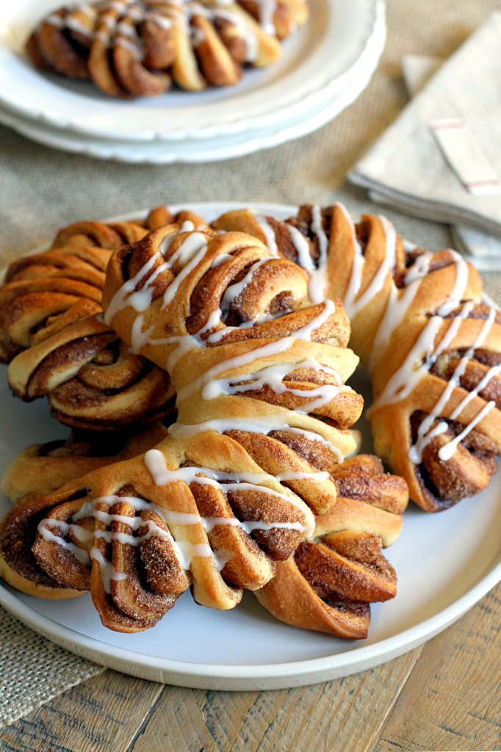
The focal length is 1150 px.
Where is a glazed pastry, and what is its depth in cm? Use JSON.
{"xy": [241, 347], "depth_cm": 51.5}
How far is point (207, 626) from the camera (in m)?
0.533
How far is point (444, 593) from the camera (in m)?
0.552
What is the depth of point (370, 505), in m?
0.548
